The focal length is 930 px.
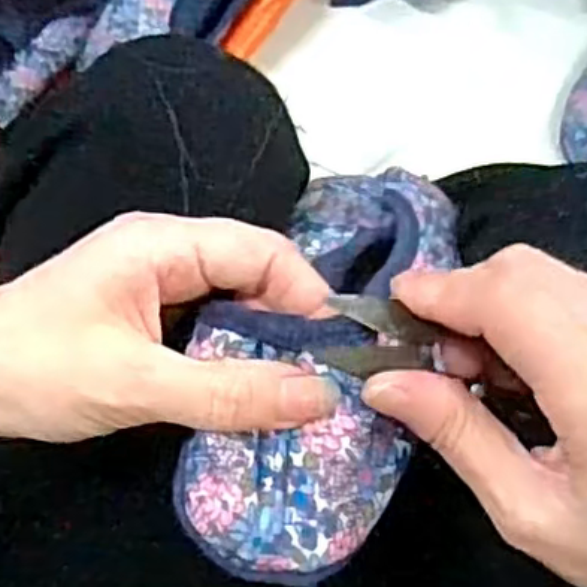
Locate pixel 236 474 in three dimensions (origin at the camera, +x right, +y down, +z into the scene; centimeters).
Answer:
(-1.6, 5.2, 26.1)

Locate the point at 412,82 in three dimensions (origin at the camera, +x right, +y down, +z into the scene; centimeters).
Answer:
(11.4, -19.8, 91.7)

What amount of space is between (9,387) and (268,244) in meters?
0.08

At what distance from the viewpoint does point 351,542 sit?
273 mm

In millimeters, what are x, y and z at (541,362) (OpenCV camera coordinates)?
(64, 18, 240)

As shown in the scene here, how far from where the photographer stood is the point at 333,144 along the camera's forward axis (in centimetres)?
86.6

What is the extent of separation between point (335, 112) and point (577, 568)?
2.213ft

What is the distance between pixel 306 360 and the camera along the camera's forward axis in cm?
27.6

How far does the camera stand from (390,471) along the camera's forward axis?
0.954ft

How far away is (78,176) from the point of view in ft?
1.16

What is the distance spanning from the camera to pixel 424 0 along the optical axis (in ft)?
2.94

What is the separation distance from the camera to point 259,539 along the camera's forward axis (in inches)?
10.16

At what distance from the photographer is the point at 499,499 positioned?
0.853 feet

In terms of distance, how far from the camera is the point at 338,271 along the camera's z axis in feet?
1.17

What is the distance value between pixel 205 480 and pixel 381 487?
5.9 cm
